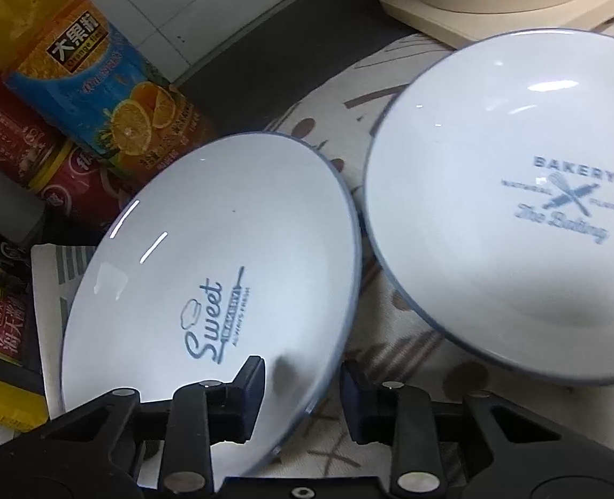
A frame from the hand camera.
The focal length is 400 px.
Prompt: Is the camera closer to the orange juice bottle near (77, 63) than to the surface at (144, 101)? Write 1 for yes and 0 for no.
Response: 1

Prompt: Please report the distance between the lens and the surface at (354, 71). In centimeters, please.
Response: 25.8 cm

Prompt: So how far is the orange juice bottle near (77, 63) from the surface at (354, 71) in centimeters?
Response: 18.4 cm

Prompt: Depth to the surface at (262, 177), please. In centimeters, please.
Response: 21.2 cm

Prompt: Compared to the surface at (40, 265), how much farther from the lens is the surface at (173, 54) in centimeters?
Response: 6.4 cm

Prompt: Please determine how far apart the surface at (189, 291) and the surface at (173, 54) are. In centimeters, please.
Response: 21.1 cm

